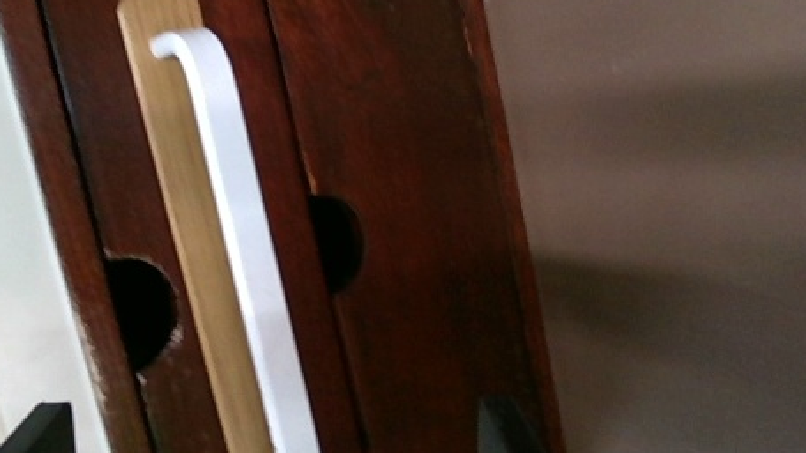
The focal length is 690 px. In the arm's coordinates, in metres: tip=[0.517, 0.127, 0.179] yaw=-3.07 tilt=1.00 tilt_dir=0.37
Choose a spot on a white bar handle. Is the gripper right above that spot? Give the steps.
White bar handle: at (239, 273)
Where the gripper would land: (681, 185)
Offset right in the image ≈ -0.056 m
Offset up in the image ≈ -0.009 m
Image right, in the arm's axes = (cos(yaw), sin(yaw)) = (cos(-3.07), sin(-3.07)) = (-0.997, -0.072)
Image up, in the arm's axes = (-sin(yaw), cos(yaw)) = (0.072, -0.997)
Move = offset right · image right + offset up · image up = -0.056 · (-0.997, -0.072) + (-0.009) · (0.072, -0.997) = (0.055, 0.013) m
New position = tip + move = (0.517, 0.127) + (0.055, 0.013) = (0.572, 0.140) m
Length of the move = √(0.055² + 0.013²) = 0.057 m
Lined up (within 0.02 m)? 0.057 ≥ 0.02, so no
